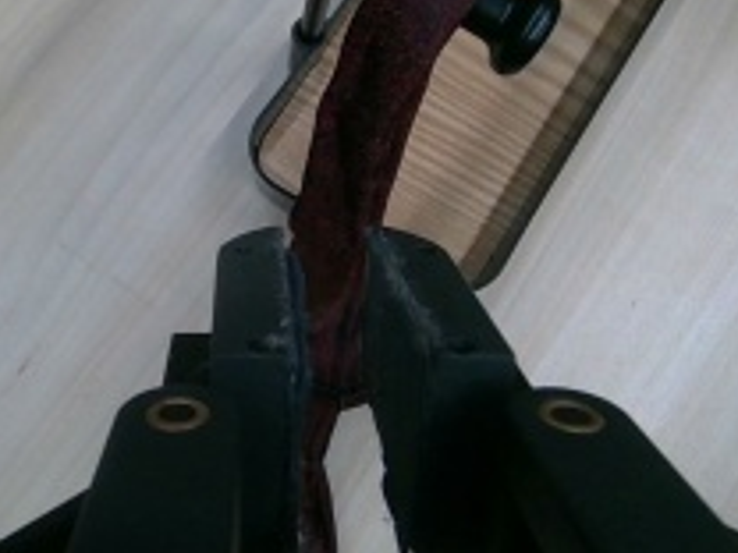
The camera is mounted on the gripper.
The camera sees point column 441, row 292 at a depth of 9.1 cm.
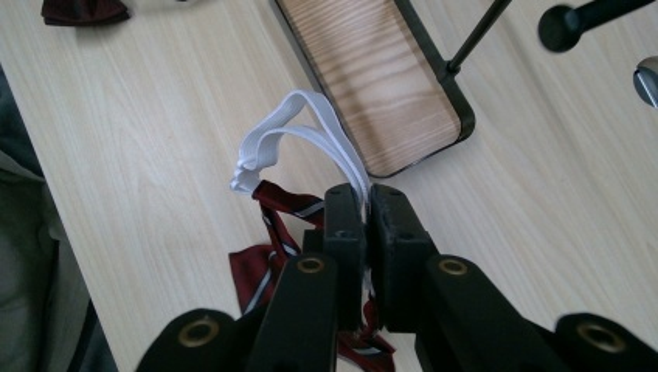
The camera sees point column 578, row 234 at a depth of 28.2 cm.
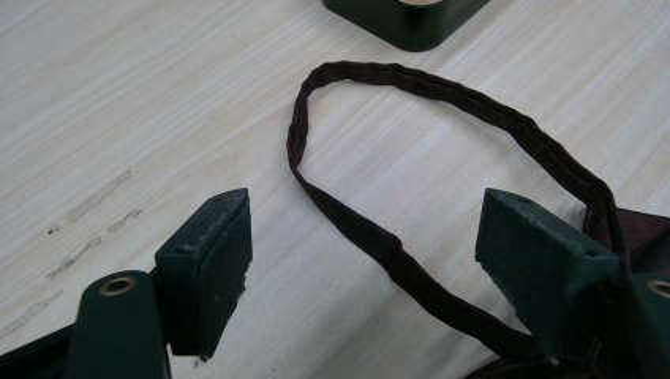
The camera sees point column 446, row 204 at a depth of 15.9 cm.
